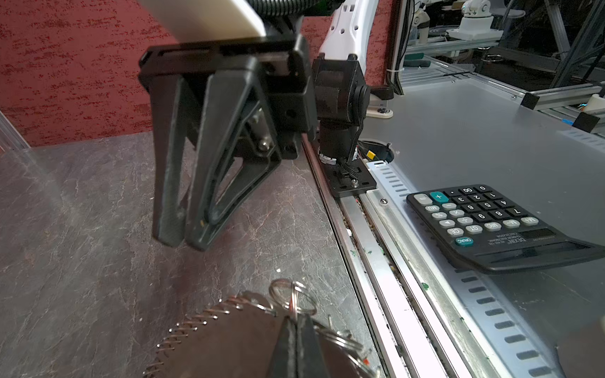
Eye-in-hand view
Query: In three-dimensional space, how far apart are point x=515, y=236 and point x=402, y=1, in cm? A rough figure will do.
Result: approx. 57 cm
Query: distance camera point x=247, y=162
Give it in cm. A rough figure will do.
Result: approx. 15 cm
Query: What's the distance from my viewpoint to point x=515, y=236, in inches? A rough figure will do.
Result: approx. 10 in
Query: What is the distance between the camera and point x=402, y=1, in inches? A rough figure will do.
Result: approx. 23 in
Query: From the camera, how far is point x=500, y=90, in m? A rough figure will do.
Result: approx. 0.64 m
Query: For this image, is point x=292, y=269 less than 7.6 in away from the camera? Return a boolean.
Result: false
